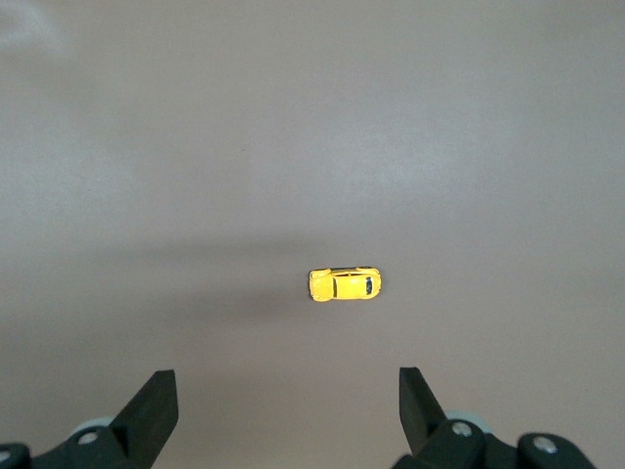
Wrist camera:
camera range to the point at [336, 116] (centimeters) ... 55.6
camera distance difference the car at [346, 284] vs the point at [130, 425] (centimeters) ... 43.9
the car at [346, 284] ↔ the point at [26, 142] distance (centimeters) ... 53.5
distance camera to the point at [26, 33] (centimeters) ... 55.9
the point at [478, 268] z distance from camera (centimeters) ... 57.2
the point at [465, 251] depth (from camera) (centimeters) ... 57.0
depth at the point at [444, 109] (centimeters) ... 54.8
